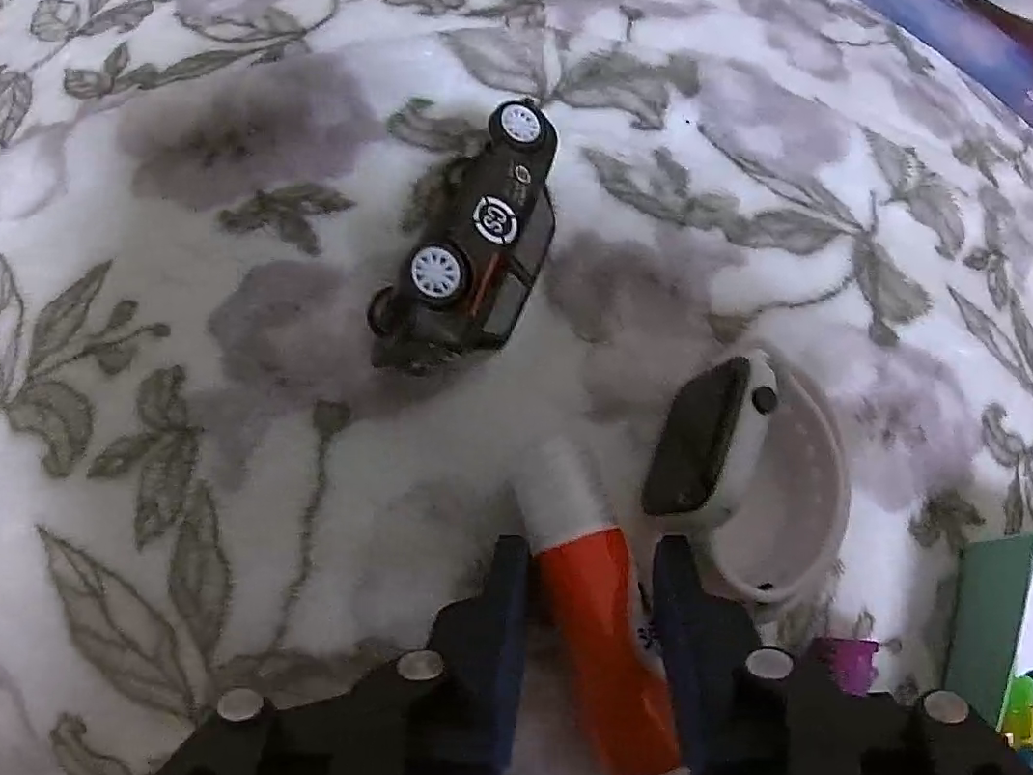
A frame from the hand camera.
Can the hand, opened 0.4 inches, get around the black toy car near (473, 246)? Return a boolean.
False
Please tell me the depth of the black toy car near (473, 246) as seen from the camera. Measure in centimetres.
About 11.5 centimetres.
